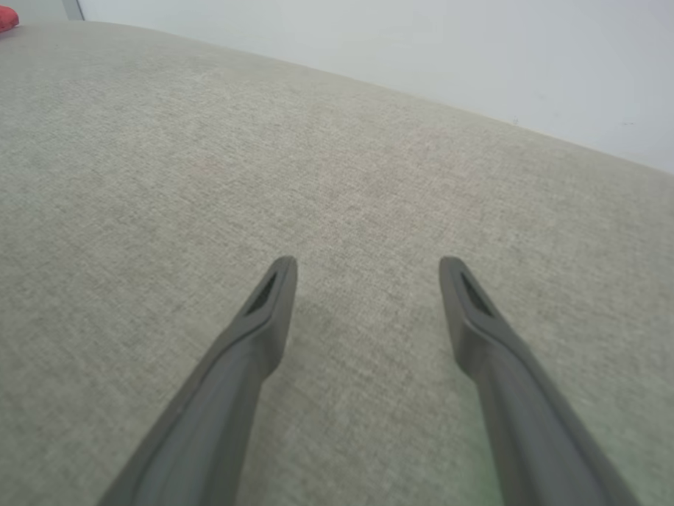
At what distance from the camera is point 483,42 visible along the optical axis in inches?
15.37

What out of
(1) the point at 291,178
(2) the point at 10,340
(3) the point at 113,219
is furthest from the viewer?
(1) the point at 291,178

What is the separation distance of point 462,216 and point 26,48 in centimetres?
41.7

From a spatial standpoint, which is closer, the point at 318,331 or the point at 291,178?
the point at 318,331

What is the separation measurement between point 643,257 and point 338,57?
481 millimetres

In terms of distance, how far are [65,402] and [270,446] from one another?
5.5 cm

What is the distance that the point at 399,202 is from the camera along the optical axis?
0.525ft

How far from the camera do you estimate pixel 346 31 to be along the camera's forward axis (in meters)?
0.482

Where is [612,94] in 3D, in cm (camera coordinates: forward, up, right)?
(34.4, 16.5, 28.6)

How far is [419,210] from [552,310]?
2.62 inches

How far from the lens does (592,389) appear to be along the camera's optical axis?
0.097m

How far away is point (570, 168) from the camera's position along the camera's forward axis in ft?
0.659

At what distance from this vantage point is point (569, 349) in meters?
0.107

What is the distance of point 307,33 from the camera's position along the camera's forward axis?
0.520 meters

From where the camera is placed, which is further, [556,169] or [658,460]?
[556,169]

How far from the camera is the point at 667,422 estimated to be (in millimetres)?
90

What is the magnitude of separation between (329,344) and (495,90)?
420mm

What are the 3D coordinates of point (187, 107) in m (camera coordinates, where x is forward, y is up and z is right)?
(0.229, 0.090, -0.093)

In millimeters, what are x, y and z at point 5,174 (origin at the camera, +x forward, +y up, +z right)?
(170, 36, -152)

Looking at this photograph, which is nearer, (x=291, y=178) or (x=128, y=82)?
(x=291, y=178)

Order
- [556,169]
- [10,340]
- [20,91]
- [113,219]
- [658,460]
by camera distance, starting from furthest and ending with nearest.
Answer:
1. [20,91]
2. [556,169]
3. [113,219]
4. [10,340]
5. [658,460]

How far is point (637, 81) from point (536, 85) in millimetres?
95

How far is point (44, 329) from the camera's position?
11.1 centimetres
